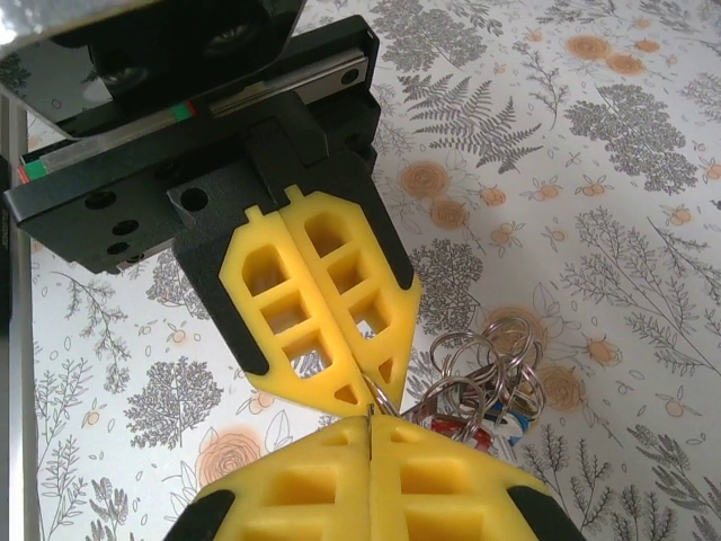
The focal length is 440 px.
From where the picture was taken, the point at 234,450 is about 26.6 centimetres away.
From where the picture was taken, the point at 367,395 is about 11.2 centimetres away.
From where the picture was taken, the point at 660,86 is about 39.8 centimetres away.
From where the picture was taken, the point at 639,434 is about 25.0 centimetres away.
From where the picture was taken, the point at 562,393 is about 26.6 centimetres away.
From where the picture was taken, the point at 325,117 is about 14.4 centimetres away.
